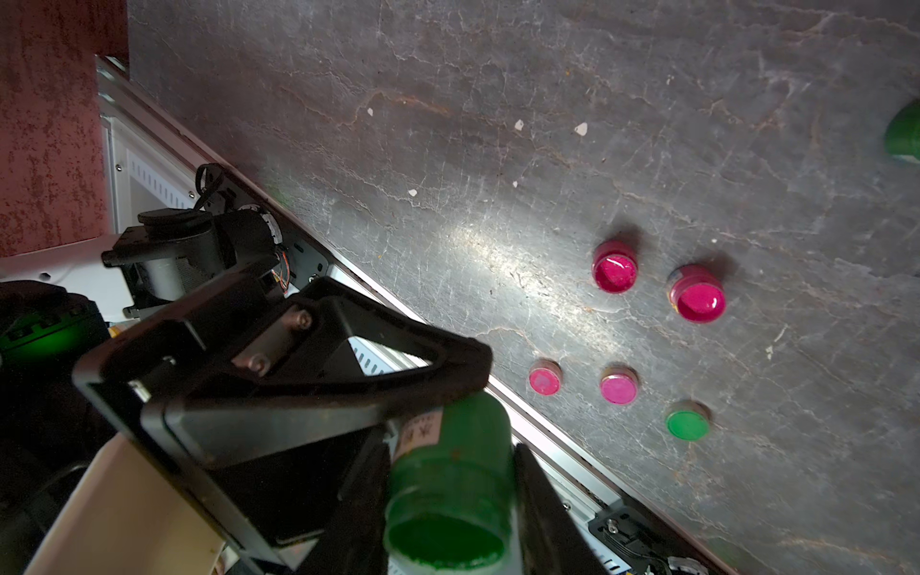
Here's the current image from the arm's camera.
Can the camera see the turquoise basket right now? No
